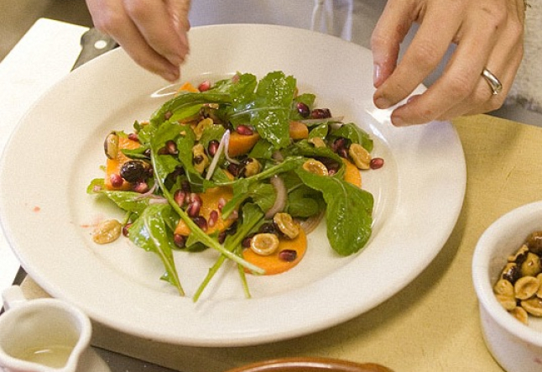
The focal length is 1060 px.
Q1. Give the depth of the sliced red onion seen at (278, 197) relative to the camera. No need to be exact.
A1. roughly 0.67 meters

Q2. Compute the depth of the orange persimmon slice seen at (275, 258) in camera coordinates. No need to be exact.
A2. roughly 0.65 meters

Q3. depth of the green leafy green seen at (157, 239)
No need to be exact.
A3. roughly 0.64 meters

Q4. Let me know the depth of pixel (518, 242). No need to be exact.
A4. roughly 0.61 meters

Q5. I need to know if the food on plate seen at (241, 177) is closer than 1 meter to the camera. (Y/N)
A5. Y

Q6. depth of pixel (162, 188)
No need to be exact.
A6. roughly 0.68 meters

